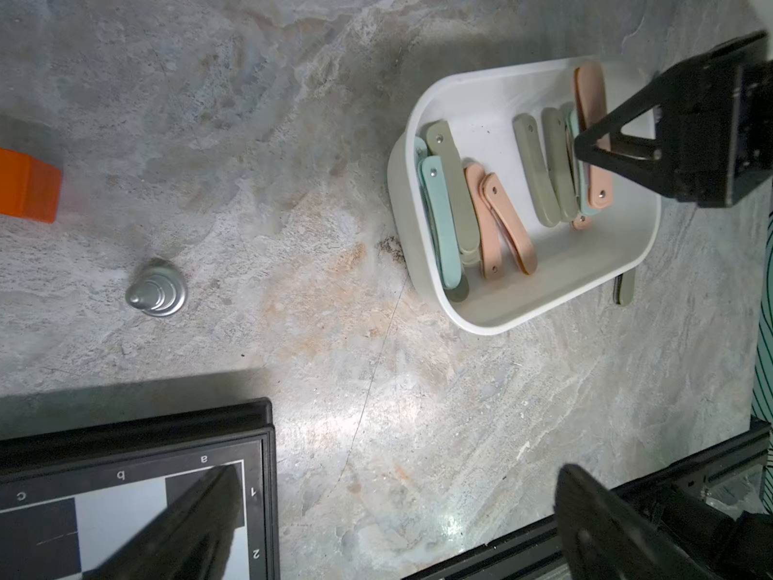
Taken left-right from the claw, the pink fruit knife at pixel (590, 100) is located 15 centimeters to the right.
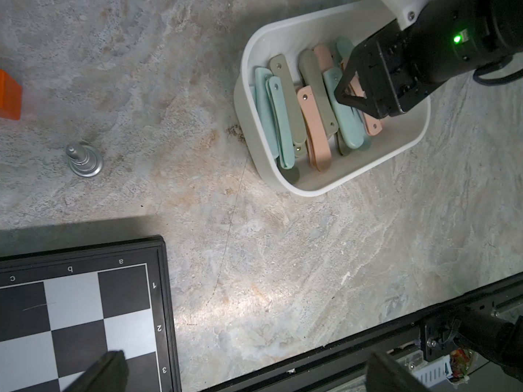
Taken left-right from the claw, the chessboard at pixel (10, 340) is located 18 centimeters to the left.
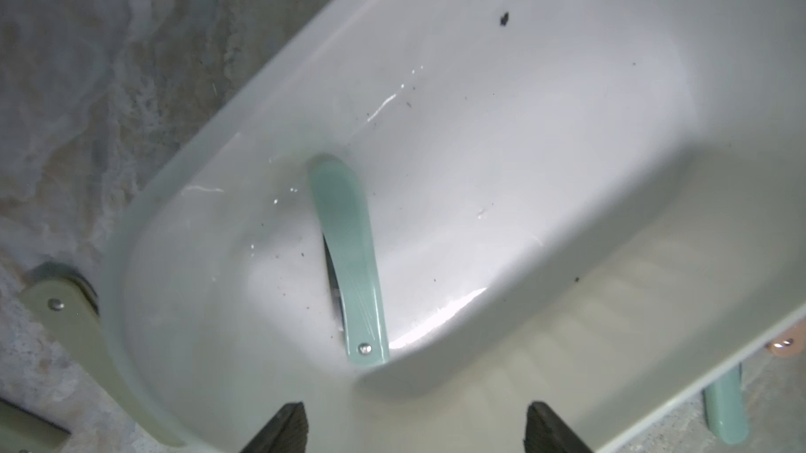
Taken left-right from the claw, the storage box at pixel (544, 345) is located 7 centimeters to the right.
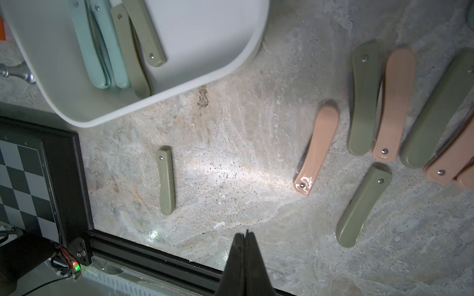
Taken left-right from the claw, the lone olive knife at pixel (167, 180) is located 11 centimeters to the left.
